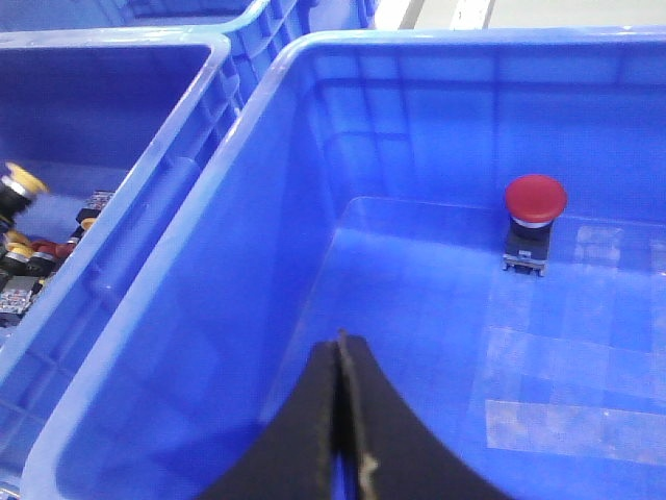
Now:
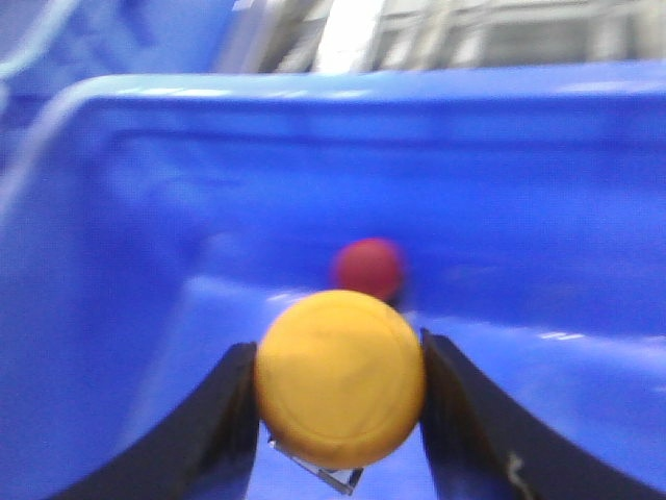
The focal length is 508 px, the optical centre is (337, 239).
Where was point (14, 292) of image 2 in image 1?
[249, 180]
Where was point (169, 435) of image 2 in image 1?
on the gripper
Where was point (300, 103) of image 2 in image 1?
[505, 46]
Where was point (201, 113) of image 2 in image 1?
[411, 58]
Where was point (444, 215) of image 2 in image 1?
[588, 166]
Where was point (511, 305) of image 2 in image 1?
[636, 254]
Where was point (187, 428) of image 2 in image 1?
on the gripper
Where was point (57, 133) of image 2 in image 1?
[289, 70]
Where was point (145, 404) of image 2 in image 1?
[297, 324]
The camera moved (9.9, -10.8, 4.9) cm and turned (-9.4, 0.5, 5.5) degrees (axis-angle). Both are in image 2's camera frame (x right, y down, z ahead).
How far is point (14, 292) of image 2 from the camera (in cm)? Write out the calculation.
In image 1: (249, 180)
Lens distortion: small
Without the rotation = (249, 180) rotated by (9.4, -0.5, -5.5) degrees = (232, 102)
Disparity in x = 232 - 14 = 218 px
Pixels from centre = 232 - 337 = -105 px
Depth = (focal length * move right - pixels from centre * move ahead) / disparity = (508 * 9.9 - (-105) * 4.9) / 218 = (5029.2 - (-514.5)) / 218 = 5543.7 / 218 = 25.4 cm
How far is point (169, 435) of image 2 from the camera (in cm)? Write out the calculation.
In image 1: it moves with the camera, so can't triangulate
Depth ~ 7.9 cm
